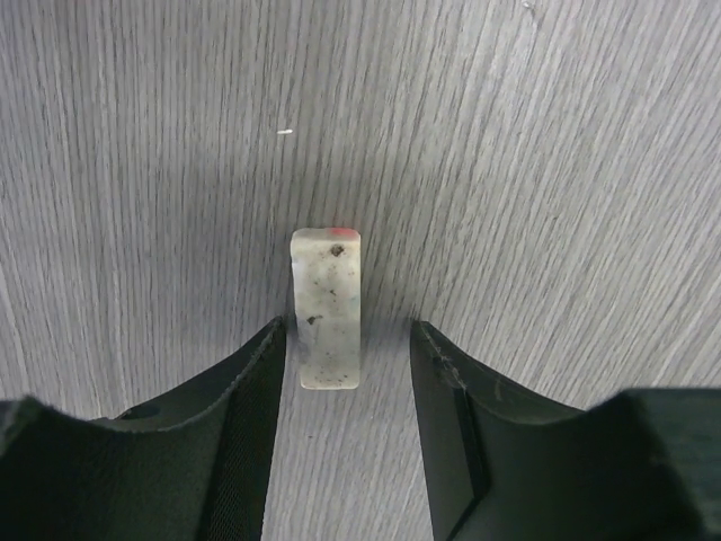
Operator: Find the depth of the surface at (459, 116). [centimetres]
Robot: 12.2 centimetres
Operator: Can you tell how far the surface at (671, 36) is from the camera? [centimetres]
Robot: 11.3 centimetres
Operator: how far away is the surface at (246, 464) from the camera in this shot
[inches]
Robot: 3.6 inches
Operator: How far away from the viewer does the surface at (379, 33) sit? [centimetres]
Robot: 11.3 centimetres
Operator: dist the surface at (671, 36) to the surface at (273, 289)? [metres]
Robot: 0.132 metres
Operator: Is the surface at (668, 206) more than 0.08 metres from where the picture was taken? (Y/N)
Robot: Y
